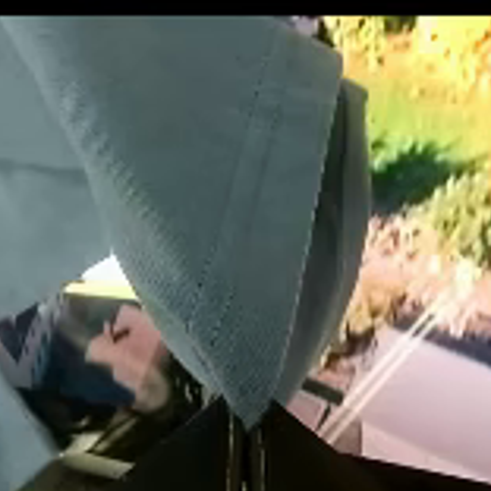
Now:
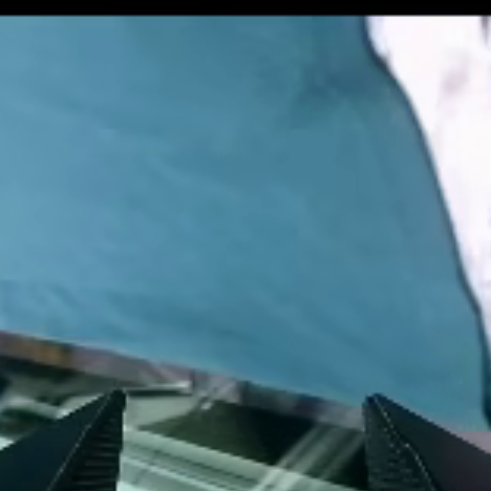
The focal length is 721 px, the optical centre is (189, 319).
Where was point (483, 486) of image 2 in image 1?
on the gripper
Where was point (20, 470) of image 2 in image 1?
on the gripper
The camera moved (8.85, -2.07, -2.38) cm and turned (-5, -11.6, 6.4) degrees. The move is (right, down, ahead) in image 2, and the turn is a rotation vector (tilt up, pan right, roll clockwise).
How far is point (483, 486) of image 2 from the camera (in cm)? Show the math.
In image 1: it moves with the camera, so can't triangulate
Estimated depth ≈ 12.6 cm
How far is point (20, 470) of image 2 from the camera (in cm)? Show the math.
In image 1: it moves with the camera, so can't triangulate
Estimated depth ≈ 13.1 cm
